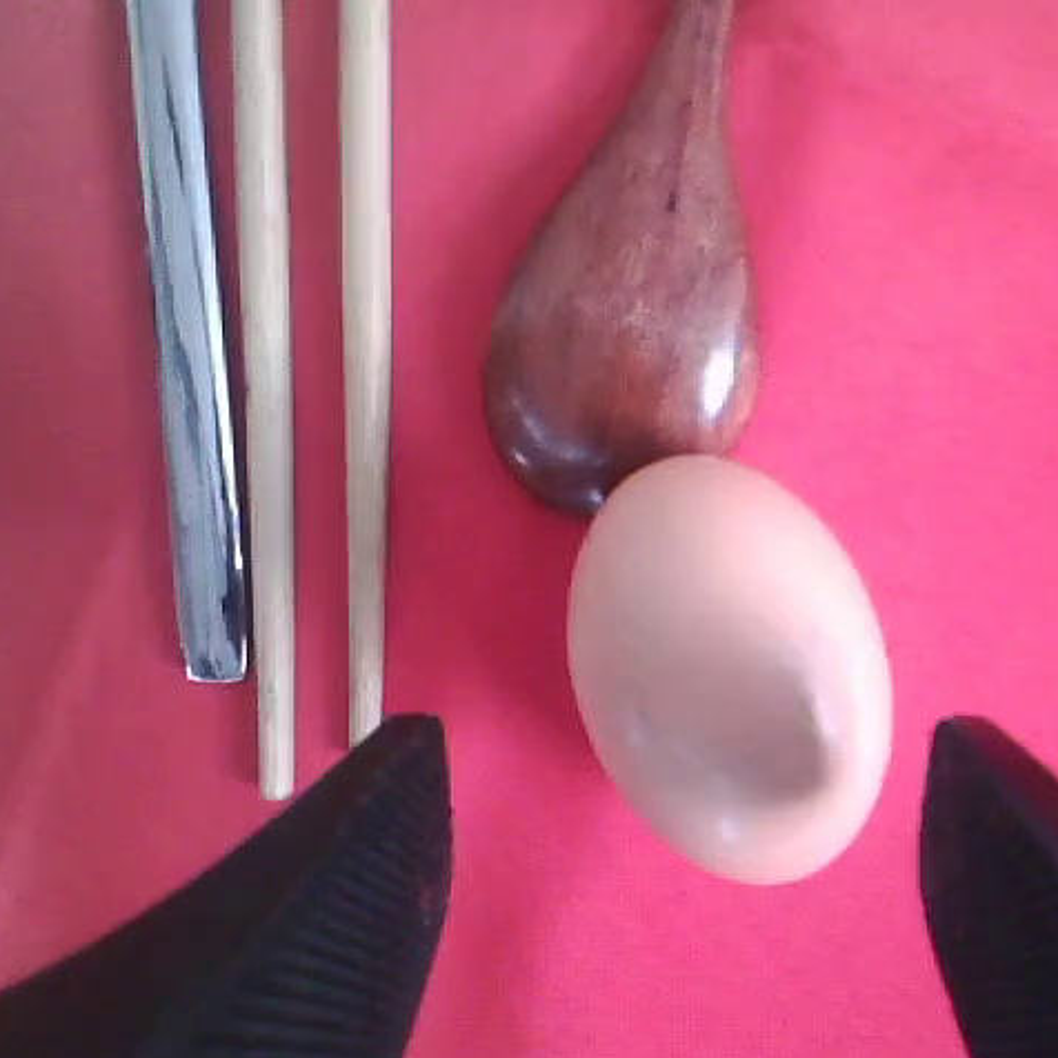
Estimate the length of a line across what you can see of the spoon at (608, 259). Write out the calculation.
Physical span: about 3.4 cm
Edges: (516, 265), (747, 251)
Span in pixels = sqrt((747 - 516)^2 + (265 - 251)^2) = 231 px
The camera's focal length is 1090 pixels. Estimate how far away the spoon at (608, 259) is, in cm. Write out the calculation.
Distance = focal length * physical span / span in pixels = 1090 * 3.4 / 231 = 16.0 cm
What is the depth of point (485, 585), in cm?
17.1
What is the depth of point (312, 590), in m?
0.17
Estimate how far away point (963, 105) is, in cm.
16.6
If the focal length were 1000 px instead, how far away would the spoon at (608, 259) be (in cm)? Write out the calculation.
Distance = focal length * physical span / span in pixels = 1000 * 3.4 / 231 = 14.7 cm
